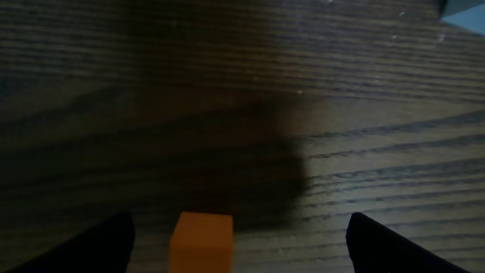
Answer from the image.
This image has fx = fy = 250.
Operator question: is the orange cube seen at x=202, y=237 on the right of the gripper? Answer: no
